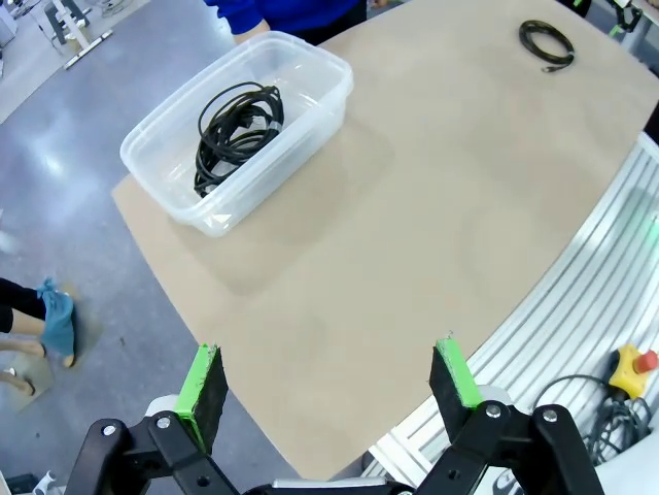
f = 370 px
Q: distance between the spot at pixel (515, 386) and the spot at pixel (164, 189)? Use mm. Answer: about 668 millimetres
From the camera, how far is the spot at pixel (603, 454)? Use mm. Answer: about 481 millimetres
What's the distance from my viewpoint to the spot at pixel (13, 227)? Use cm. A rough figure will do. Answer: about 173 centimetres
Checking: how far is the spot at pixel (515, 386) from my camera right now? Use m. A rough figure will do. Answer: about 0.56 metres
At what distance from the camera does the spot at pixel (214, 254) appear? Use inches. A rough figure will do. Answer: about 21 inches
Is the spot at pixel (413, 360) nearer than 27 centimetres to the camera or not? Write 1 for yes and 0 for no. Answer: 0
